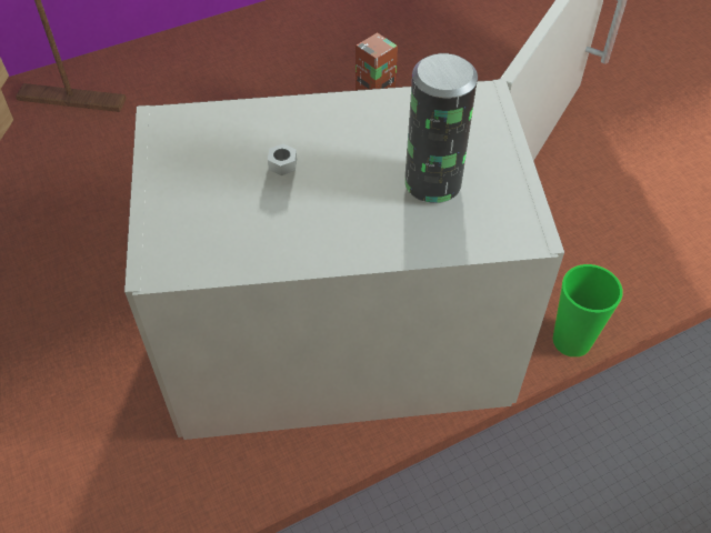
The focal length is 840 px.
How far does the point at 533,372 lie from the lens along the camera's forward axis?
977 millimetres

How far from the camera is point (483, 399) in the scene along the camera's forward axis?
92.9 cm

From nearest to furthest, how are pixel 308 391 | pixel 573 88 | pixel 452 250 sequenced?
pixel 452 250
pixel 308 391
pixel 573 88

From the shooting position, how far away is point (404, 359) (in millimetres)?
842

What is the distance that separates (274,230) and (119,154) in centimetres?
52.9

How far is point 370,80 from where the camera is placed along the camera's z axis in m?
1.068

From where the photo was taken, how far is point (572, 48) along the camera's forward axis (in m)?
1.101

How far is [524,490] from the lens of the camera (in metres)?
1.706

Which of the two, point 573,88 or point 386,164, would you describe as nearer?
point 386,164

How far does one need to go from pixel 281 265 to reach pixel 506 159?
0.245 m

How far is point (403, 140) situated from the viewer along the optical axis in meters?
0.821

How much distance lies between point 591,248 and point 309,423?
440 millimetres

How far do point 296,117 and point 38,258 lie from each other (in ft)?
1.453

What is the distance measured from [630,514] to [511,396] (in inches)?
35.56

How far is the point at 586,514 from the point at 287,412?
0.999 m

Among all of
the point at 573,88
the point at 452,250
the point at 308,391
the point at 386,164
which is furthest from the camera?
the point at 573,88

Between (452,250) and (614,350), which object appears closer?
(452,250)

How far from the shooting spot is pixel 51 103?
1.252 metres

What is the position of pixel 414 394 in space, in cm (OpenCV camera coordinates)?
(6.4, 13.8, 90.3)

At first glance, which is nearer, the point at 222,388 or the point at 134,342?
the point at 222,388

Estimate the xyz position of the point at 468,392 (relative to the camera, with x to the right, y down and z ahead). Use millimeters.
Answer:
(123, 137, 913)

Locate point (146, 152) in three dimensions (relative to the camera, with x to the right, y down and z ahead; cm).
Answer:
(-20.2, -11.0, 80.9)

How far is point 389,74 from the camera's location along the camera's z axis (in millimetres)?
1074
